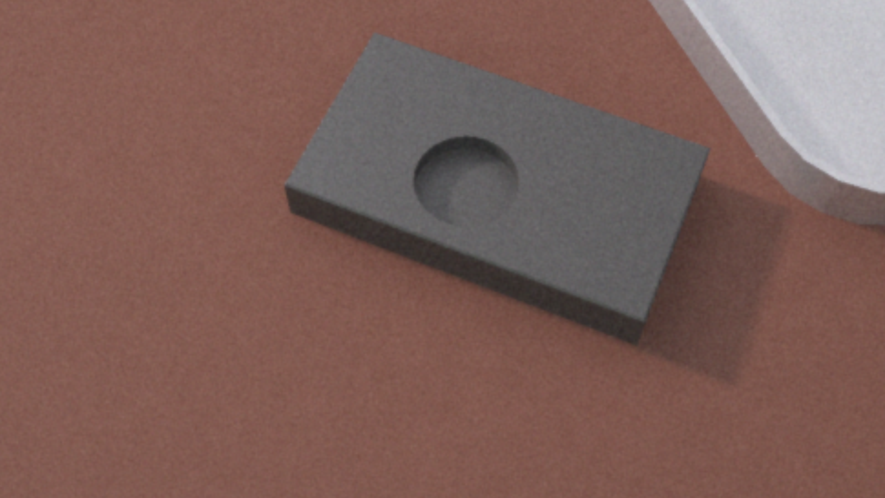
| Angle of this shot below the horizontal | 62 degrees |
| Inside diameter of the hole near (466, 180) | 0.024 meters |
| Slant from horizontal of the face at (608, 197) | 0 degrees |
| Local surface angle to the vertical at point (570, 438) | 90 degrees |
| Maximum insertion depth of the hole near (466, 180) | 0.005 meters |
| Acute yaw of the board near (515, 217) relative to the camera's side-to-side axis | 23 degrees |
